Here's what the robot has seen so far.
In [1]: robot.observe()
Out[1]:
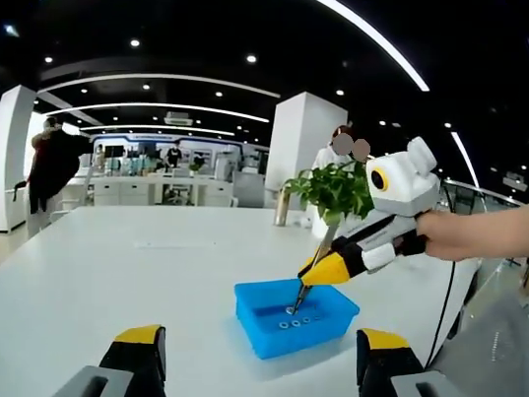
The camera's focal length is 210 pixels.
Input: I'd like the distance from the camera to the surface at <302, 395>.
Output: 6.0 in
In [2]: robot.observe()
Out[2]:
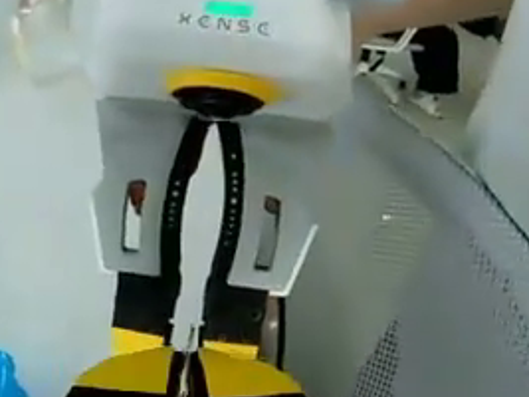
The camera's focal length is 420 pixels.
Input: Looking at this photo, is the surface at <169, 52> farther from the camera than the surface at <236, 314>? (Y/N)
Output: N
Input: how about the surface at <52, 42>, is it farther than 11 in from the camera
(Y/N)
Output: Y
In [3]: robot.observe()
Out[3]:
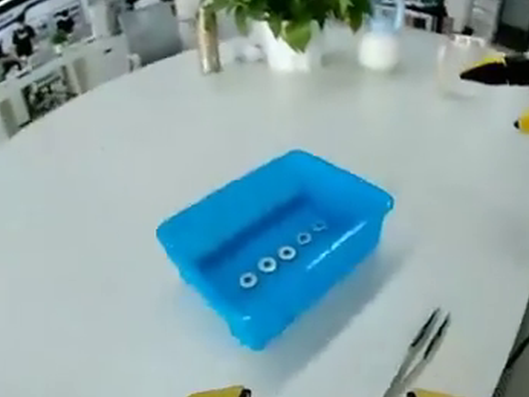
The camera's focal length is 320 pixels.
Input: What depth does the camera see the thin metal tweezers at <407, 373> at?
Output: 7.3 in
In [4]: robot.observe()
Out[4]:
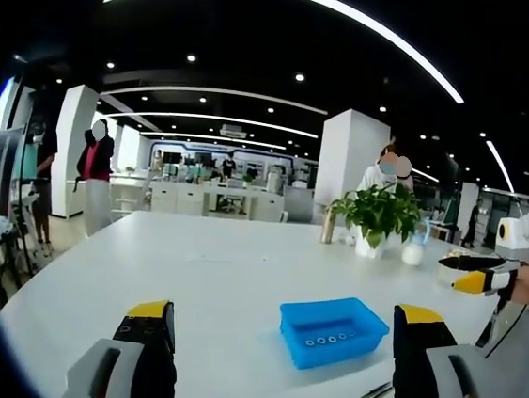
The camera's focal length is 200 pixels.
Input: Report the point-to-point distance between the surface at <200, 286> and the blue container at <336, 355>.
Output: 13.2 in
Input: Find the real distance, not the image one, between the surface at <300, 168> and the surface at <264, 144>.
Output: 43.8 in
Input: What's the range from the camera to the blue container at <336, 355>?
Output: 8.4 in
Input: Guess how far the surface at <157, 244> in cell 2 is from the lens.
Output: 5.7 in
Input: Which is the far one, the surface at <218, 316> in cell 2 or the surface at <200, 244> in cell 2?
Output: the surface at <200, 244> in cell 2
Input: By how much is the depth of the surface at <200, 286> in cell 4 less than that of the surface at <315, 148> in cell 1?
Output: 107.8 in
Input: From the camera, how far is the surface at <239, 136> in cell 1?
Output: 193.0 in
